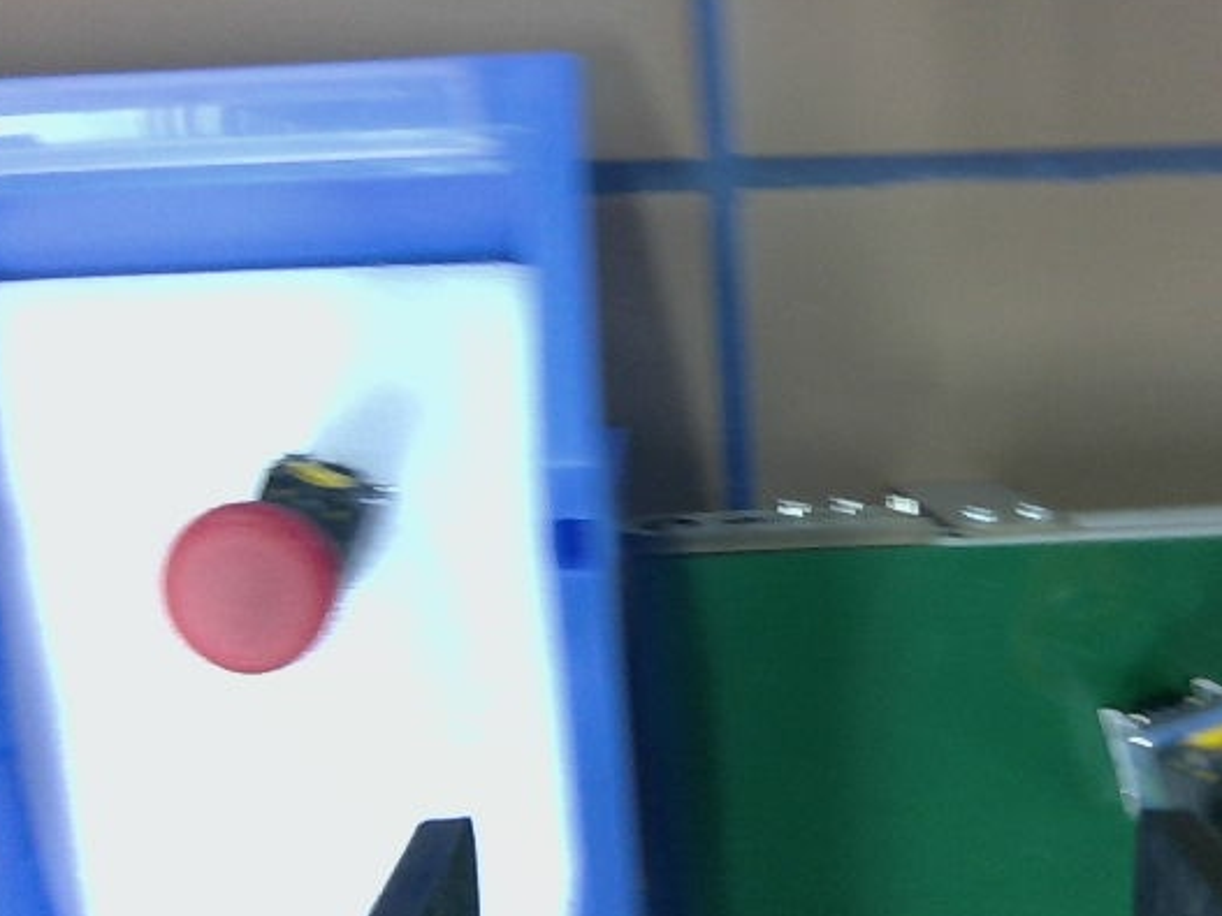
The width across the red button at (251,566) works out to 3.5 cm.
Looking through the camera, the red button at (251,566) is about 23.3 cm away.
